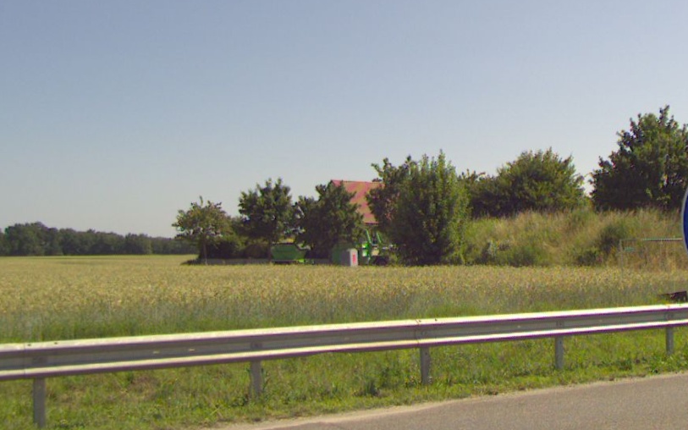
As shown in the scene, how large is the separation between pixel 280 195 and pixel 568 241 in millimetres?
39257

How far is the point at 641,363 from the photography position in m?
8.62

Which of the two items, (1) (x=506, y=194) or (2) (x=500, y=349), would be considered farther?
(1) (x=506, y=194)

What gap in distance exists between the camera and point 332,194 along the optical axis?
7478cm

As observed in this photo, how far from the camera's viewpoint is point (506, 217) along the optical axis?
200 feet

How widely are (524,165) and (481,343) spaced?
5363 cm

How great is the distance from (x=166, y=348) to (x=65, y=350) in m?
1.13

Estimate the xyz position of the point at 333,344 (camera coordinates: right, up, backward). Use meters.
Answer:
(-0.12, -1.61, -10.73)

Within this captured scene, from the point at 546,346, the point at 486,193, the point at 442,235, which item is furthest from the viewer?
the point at 486,193

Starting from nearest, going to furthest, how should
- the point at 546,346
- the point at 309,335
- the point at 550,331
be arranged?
the point at 546,346 → the point at 309,335 → the point at 550,331

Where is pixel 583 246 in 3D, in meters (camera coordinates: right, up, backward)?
(11.92, -1.53, -40.82)

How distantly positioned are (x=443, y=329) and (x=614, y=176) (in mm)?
44672

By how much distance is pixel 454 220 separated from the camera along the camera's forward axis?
53335 millimetres

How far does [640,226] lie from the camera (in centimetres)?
3785

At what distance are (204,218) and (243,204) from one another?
4.70 m

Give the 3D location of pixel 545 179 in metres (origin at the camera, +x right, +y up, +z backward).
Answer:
(15.11, 2.58, -61.78)

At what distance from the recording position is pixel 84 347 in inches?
396

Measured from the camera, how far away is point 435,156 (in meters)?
54.3

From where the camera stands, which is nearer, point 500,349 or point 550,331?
point 500,349

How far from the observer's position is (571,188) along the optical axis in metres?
62.9

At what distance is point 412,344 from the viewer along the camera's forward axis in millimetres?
9260

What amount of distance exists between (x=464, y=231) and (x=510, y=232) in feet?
19.2

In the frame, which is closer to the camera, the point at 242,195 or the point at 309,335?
the point at 309,335
